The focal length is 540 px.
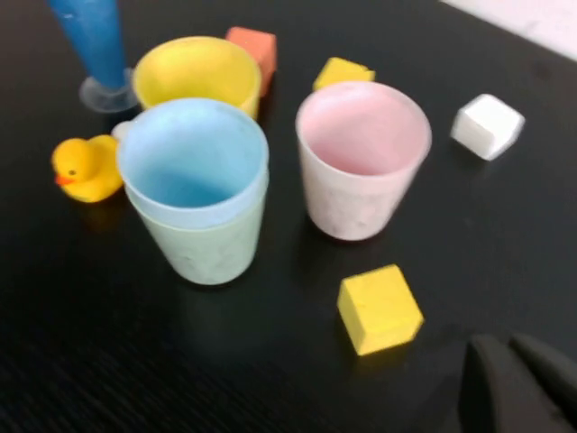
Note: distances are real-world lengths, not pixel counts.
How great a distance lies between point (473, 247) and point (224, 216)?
198 millimetres

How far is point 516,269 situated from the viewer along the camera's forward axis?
0.38m

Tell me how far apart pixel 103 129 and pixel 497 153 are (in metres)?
0.31

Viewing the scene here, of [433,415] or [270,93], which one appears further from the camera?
[270,93]

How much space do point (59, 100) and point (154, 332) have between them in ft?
0.73

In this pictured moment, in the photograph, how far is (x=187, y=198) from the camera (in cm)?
34.6

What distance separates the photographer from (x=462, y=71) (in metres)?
0.49

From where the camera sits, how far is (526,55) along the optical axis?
0.51 metres

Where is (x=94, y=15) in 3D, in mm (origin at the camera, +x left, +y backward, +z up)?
(126, -371, 140)

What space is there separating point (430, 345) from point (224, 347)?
13.1 cm

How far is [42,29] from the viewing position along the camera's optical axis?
1.617 ft

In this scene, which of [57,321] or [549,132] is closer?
[57,321]

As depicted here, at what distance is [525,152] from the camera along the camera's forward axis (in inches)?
17.38

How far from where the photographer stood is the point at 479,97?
47.5 cm

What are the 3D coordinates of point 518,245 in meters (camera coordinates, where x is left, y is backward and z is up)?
(-0.169, -0.392, -0.016)

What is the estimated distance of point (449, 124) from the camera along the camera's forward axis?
455 mm

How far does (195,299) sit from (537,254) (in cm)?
24.1

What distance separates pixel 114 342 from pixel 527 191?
1.043 feet

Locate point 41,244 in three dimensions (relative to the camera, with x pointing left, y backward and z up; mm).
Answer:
(164, -375, -15)

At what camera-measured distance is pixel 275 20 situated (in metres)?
0.52

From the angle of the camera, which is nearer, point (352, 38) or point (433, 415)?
point (433, 415)
